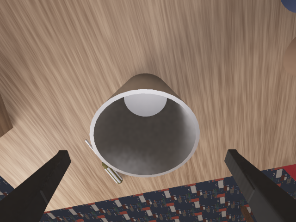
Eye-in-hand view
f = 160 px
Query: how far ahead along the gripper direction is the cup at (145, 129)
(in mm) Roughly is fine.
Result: 74
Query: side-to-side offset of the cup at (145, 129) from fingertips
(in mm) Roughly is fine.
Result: 3 left
